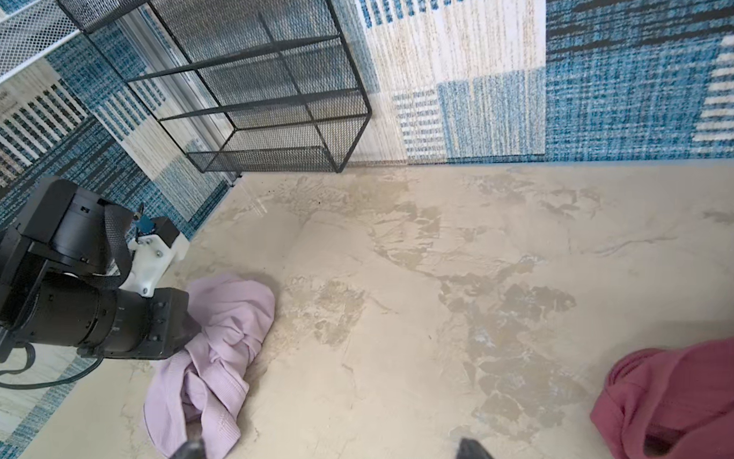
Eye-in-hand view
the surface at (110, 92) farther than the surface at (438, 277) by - 7.5 in
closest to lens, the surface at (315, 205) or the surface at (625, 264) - the surface at (625, 264)
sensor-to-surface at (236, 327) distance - 17.2 in
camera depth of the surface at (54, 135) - 21.8 in
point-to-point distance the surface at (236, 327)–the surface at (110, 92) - 19.3 in
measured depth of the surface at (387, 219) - 20.8 in
